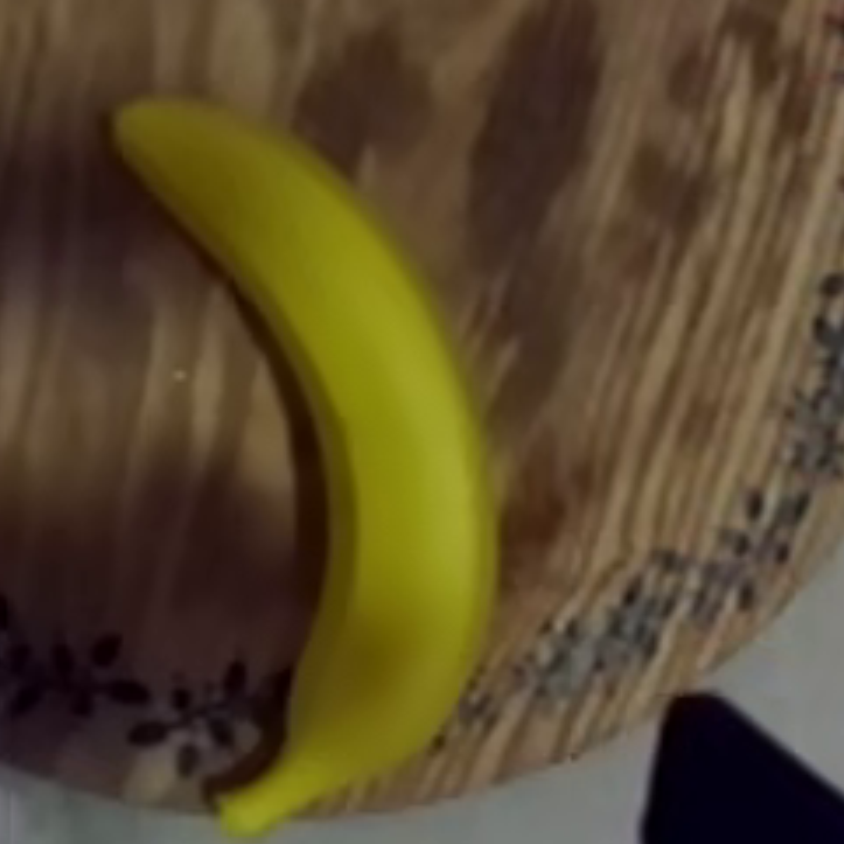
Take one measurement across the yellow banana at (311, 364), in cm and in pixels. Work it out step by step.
Physical span: about 14.0 cm
Edge pixels: (275, 129), (375, 777)
Span in pixels = sqrt((375 - 275)^2 + (777 - 129)^2) = 656 px
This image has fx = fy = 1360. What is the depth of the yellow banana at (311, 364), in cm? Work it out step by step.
Distance from the camera = focal length * physical span / span in pixels = 1360 * 14.0 / 656 = 29.0 cm
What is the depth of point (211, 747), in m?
0.293
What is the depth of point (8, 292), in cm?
30.0
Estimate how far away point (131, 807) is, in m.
0.298
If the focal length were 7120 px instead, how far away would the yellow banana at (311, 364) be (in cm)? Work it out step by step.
Distance from the camera = focal length * physical span / span in pixels = 7120 * 14.0 / 656 = 152.0 cm
